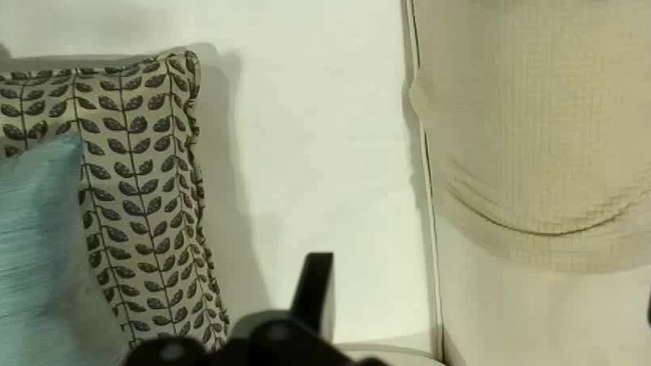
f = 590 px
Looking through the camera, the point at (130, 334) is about sixty-two centimetres away.
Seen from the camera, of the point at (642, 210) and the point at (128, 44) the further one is the point at (128, 44).
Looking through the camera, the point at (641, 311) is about fifty-five centimetres away.
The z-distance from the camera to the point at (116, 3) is sixty-five centimetres.
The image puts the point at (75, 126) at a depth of fifty-eight centimetres.
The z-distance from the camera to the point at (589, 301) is fifty-five centimetres.
